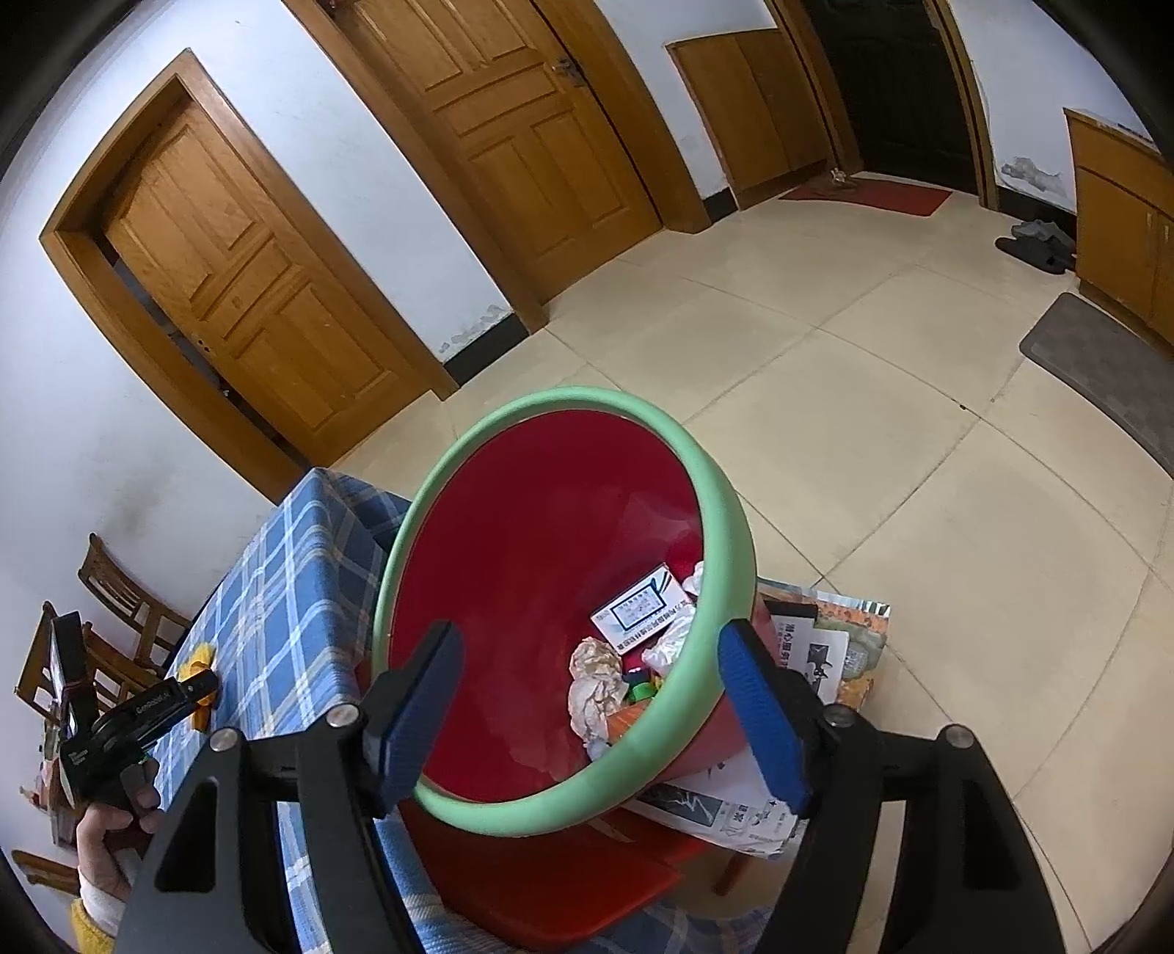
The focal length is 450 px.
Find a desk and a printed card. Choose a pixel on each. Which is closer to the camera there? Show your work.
Desk: pixel (287, 588), depth ≈ 29.4 cm
Printed card: pixel (643, 610), depth ≈ 41.6 cm
Compare the depths: 29.4 < 41.6
Closer to the camera: desk
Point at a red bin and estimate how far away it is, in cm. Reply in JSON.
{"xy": [558, 588], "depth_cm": 40.3}
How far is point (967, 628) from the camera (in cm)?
47.6
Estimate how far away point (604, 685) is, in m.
0.369
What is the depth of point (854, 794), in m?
0.053
